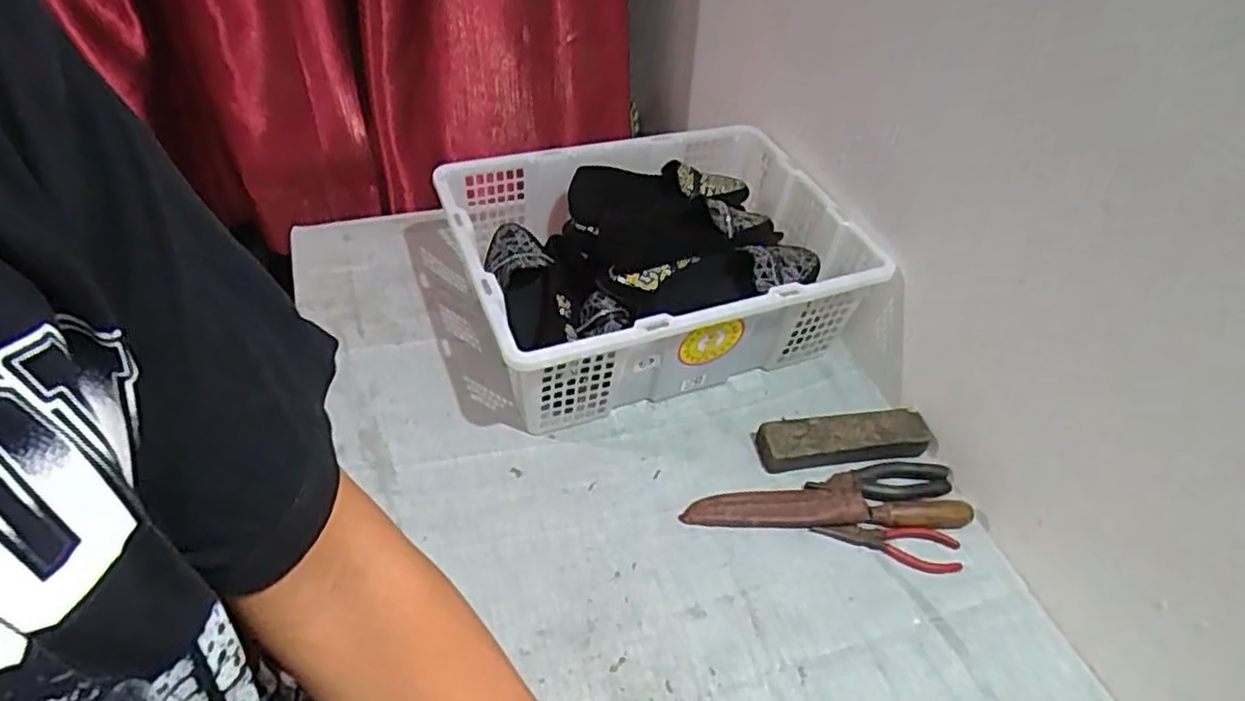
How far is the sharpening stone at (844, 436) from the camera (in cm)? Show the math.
Endpoints: (756, 451), (930, 430)
Actual size ≈ 20.2 cm
Size in pixels = √((930 - 756)² + (451 - 430)²) = 175 px
Focal length ≈ 710 px
Distance from the camera = focal length · actual size / size in pixels = 710 · 20.2 / 175 = 82.0 cm
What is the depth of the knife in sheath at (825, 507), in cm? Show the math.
Endpoints: (684, 509), (972, 507)
Actual size ≈ 31.0 cm
Size in pixels = √((972 - 684)² + (509 - 507)²) = 288 px
Distance from the camera = focal length · actual size / size in pixels = 710 · 31.0 / 288 = 76.4 cm
